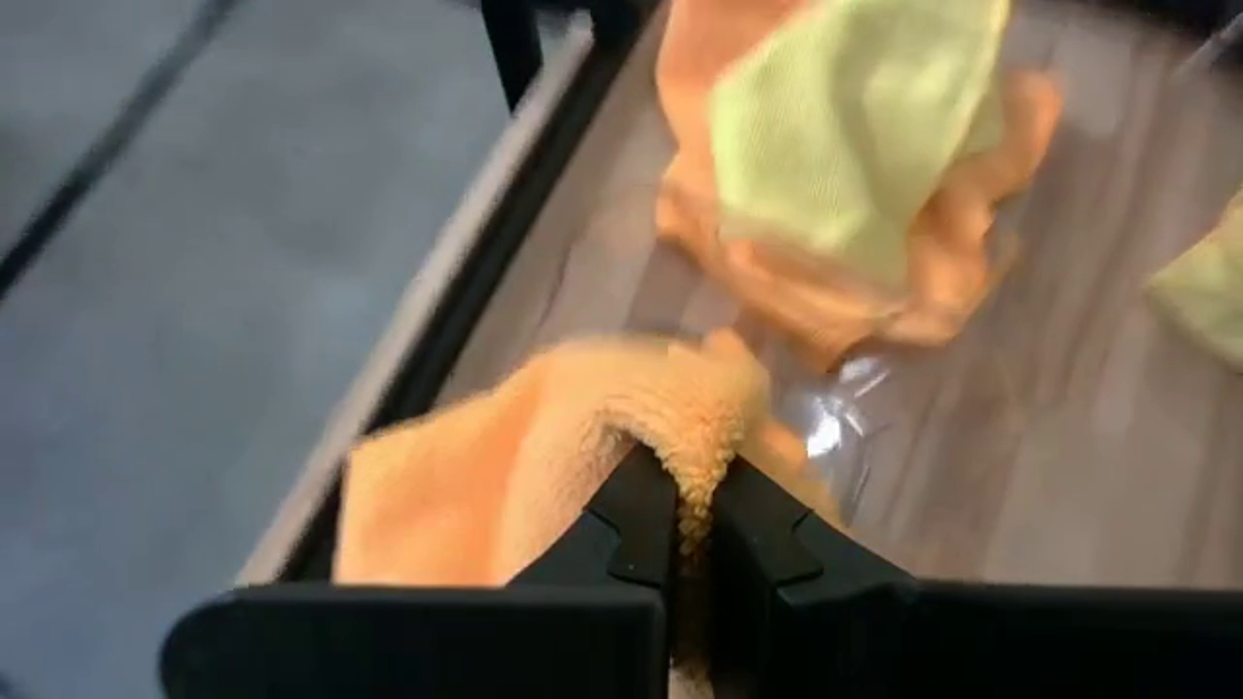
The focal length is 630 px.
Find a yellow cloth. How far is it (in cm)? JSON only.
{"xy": [851, 107], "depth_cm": 28.8}
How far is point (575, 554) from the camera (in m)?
0.06
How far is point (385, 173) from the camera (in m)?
1.33
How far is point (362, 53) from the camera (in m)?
1.43
